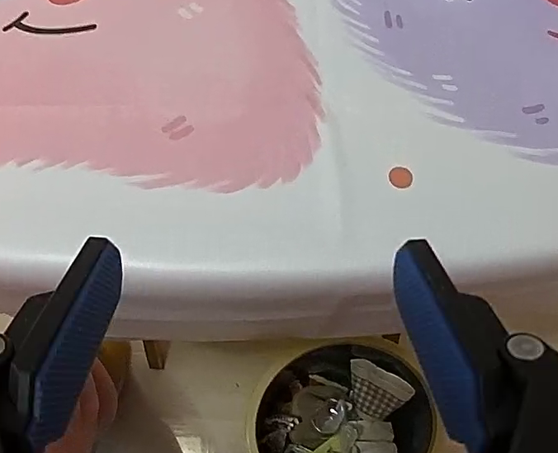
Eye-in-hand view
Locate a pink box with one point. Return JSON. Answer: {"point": null}
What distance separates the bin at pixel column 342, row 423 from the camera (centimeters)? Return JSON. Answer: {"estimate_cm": 63.5}
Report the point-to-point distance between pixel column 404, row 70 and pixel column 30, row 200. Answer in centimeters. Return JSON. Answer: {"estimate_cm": 20.3}
